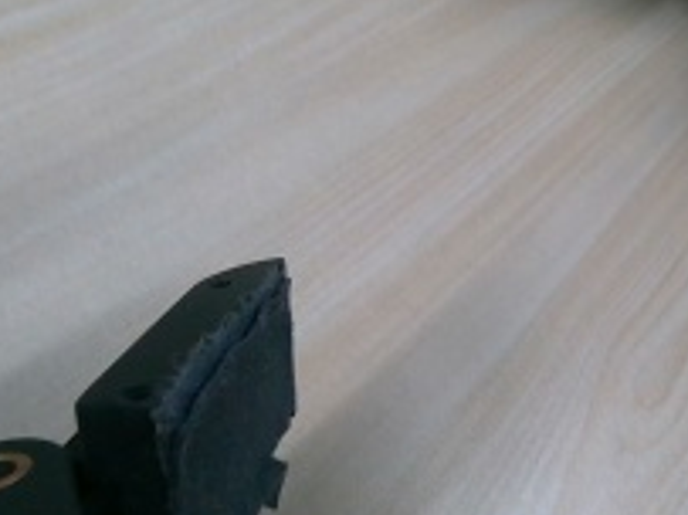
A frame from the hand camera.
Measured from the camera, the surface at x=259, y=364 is 0.09 m away.
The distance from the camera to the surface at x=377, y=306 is 0.16 m.
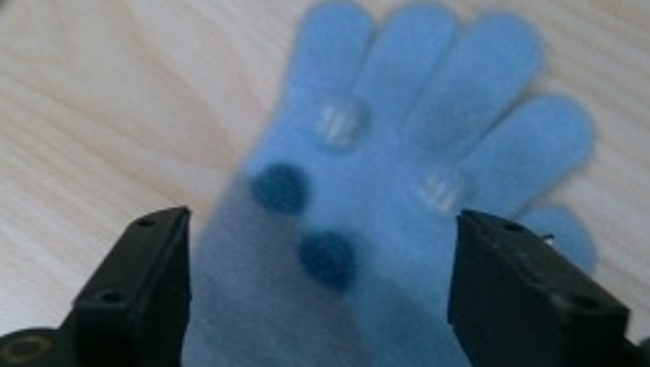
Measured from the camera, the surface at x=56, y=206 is 0.14 m away.
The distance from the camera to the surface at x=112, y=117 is 0.14 m.
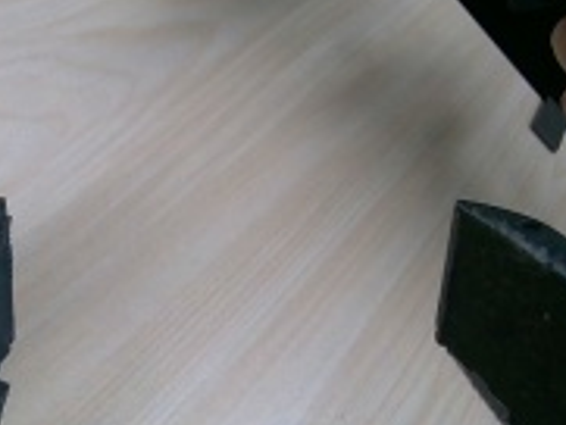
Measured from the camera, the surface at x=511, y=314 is 0.09 m away.
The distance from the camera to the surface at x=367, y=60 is 0.35 m.
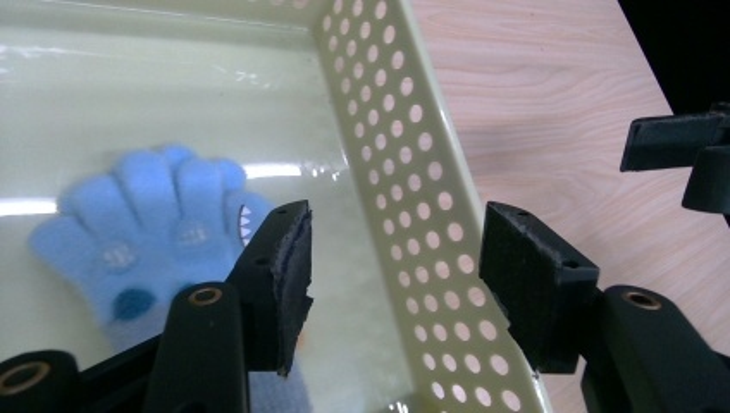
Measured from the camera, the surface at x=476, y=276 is 0.17 m away.
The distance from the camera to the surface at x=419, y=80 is 0.18 m.
